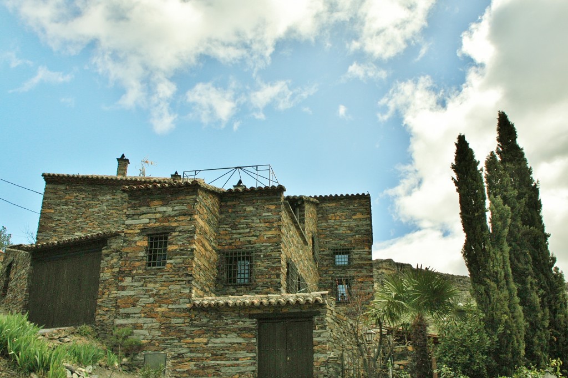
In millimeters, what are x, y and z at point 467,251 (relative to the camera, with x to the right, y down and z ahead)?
(5623, 1906, 15273)

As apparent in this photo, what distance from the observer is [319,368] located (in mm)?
13688

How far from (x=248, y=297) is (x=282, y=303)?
1.26 m

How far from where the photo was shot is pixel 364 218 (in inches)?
1024

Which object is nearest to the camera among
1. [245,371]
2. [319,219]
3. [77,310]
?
[245,371]

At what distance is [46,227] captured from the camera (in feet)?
74.7

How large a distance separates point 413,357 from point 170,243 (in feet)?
26.9

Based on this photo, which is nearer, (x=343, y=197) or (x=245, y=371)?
(x=245, y=371)

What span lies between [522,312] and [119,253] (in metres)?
12.9

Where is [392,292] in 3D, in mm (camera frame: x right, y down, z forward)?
(2962, 2819, 13531)

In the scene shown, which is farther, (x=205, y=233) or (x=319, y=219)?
(x=319, y=219)

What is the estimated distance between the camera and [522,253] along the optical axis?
1627 cm

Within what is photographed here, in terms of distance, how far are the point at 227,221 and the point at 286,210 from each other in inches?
91.5

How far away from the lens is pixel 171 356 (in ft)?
48.4

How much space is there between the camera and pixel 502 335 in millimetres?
13844

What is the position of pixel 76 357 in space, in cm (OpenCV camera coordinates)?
(-523, 425, 1254)

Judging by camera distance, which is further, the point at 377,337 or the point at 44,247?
the point at 44,247

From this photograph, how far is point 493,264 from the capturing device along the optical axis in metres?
14.7

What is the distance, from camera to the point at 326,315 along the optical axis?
1424cm

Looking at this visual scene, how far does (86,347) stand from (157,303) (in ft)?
8.82

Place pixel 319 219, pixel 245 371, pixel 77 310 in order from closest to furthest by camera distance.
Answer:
pixel 245 371
pixel 77 310
pixel 319 219

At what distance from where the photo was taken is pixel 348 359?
47.7 feet

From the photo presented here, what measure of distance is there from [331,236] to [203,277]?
422 inches
